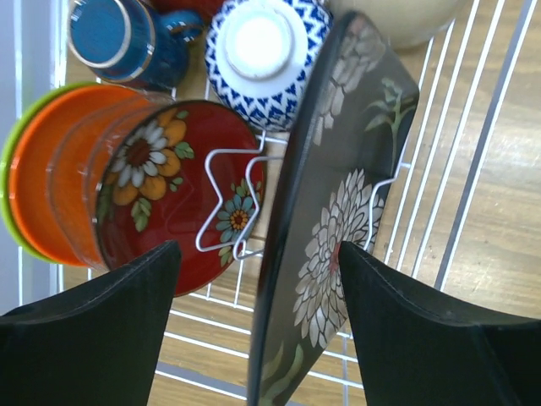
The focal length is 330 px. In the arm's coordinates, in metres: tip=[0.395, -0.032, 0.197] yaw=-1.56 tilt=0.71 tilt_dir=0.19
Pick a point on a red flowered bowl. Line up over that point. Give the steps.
Red flowered bowl: at (182, 186)
Spot straight below the gripper: (294, 192)
Offset right in the picture ≈ -0.081 m
Offset up in the picture ≈ 0.014 m
Picture right, in the arm's axes = (cos(yaw), sin(yaw)) = (cos(-1.56), sin(-1.56)) = (0.011, -1.000)
Picture up, in the arm's axes = (-sin(yaw), cos(yaw)) = (1.000, 0.011)
Move = offset right · picture right + offset up · picture up = -0.081 · (0.011, -1.000) + 0.014 · (1.000, 0.011) = (0.013, 0.081) m
Goal = tip + move = (0.395, -0.032) + (0.013, 0.081) = (0.408, 0.049) m
Distance to move = √(0.013² + 0.081²) = 0.082 m
Already lined up (within 0.02 m)? 0.082 ≥ 0.02, so no
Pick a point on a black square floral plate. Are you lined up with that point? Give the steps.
Black square floral plate: at (338, 211)
Spot straight below the gripper: (294, 192)
Offset right in the picture ≈ 0.036 m
Offset up in the picture ≈ 0.011 m (as if seen from straight overhead; perspective puts the point's pixel below the landing spot)
Picture right, in the arm's axes = (cos(yaw), sin(yaw)) = (cos(-1.56), sin(-1.56)) = (0.011, -1.000)
Picture up, in the arm's axes = (-sin(yaw), cos(yaw)) = (1.000, 0.011)
Move = offset right · picture right + offset up · picture up = 0.036 · (0.011, -1.000) + 0.011 · (1.000, 0.011) = (0.011, -0.036) m
Goal = tip + move = (0.395, -0.032) + (0.011, -0.036) = (0.406, -0.068) m
Distance to move = √(0.011² + (-0.036)²) = 0.038 m
Lined up (within 0.02 m)? 0.038 ≥ 0.02, so no
